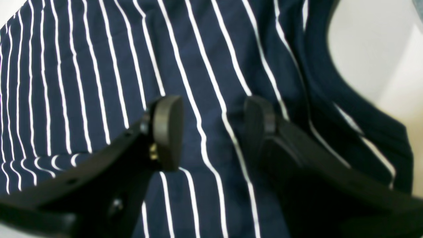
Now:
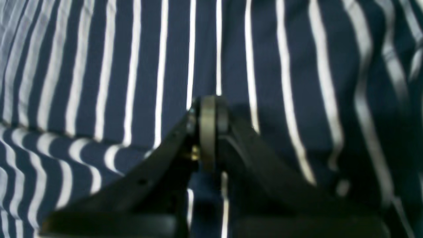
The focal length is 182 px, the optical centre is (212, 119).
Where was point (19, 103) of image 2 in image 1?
[30, 148]
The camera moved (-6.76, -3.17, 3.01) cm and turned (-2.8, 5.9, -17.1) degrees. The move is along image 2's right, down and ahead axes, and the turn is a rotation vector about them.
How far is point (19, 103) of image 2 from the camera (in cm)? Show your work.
In image 1: (30, 148)
Lens distortion: small
With the camera's turn undone = (30, 148) rotated by (2.8, -5.9, 17.1) degrees = (-11, 78)
Disparity in x = -11 − 19 = -30 px
Pixels from centre = -11 − 212 = -223 px
Depth = (focal length × move right − pixels from centre × move ahead) / disparity = (182 × (-6.76) − (-223) × 3.01) / (-30) = (-1230.32 − (-671.23)) / (-30) = -559.09 / (-30) = 18.6 cm
